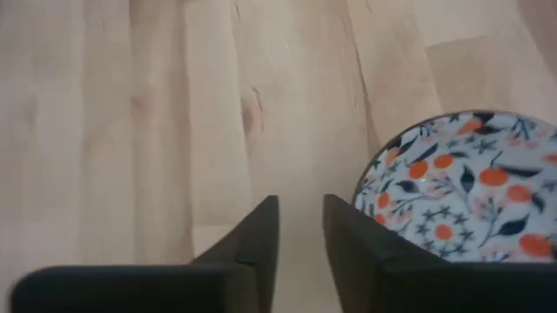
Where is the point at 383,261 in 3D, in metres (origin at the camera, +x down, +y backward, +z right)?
(0.022, -0.061, 0.023)

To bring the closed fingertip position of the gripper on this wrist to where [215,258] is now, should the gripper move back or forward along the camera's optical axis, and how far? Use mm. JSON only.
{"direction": "back", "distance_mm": 49}

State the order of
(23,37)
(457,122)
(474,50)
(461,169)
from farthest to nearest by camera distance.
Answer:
(23,37) → (474,50) → (461,169) → (457,122)

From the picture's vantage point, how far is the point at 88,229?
0.708ft

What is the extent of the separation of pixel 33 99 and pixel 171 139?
0.141 metres

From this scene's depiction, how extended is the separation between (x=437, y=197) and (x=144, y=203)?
0.673ft

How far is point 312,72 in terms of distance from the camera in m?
0.212

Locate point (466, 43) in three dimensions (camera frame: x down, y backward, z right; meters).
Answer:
(-0.082, -0.199, 0.135)

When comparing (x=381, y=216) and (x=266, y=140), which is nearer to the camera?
(x=381, y=216)

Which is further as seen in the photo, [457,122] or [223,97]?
[223,97]

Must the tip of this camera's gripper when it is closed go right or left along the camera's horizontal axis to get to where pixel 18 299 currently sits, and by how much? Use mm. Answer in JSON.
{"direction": "left", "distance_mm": 44}

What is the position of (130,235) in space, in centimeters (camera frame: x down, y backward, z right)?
(5.7, -21.0, -10.8)

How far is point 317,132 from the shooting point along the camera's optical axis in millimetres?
203

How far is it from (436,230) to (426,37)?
13.6 centimetres

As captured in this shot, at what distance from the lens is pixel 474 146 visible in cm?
15.4

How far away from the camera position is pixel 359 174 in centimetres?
19.3

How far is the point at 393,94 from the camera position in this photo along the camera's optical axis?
200mm

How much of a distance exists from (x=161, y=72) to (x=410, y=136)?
0.639 feet

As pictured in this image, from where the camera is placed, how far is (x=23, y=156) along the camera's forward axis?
0.238 meters

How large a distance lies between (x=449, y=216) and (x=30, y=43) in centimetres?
37.6

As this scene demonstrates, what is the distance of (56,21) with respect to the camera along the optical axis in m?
0.262

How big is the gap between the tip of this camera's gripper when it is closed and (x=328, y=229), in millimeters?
16

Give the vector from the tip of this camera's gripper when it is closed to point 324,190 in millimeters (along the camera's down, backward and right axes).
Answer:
(3, -85, 23)

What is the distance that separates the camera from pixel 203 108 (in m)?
0.221

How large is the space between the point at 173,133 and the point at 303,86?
106 millimetres

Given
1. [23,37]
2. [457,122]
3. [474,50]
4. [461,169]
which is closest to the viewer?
[457,122]

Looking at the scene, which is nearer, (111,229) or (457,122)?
(457,122)
